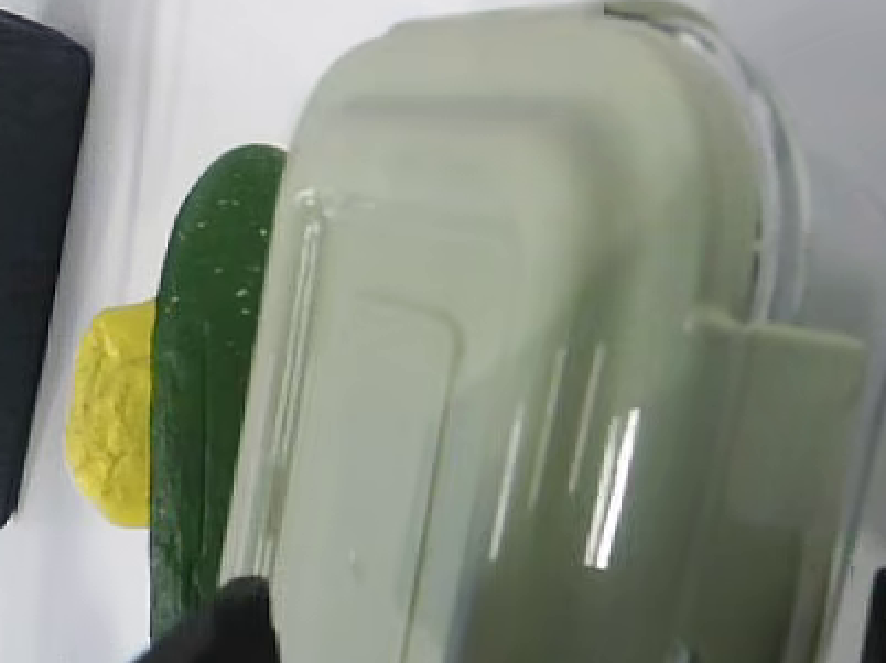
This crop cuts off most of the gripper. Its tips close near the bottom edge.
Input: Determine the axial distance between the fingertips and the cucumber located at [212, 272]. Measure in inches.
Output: In the pointing direction, the distance still to close between the jaws and the cucumber located at [212, 272] is 5.9in.
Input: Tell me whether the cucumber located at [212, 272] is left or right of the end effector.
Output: With respect to the fingers, the cucumber located at [212, 272] is located on the left.
